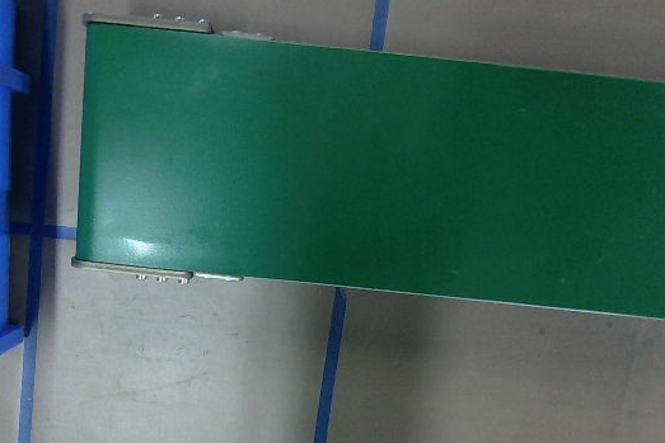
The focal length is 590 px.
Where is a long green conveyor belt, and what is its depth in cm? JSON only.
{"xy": [240, 156], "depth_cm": 38.0}
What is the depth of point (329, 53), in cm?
36.9
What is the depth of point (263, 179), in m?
0.382
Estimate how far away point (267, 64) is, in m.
0.371
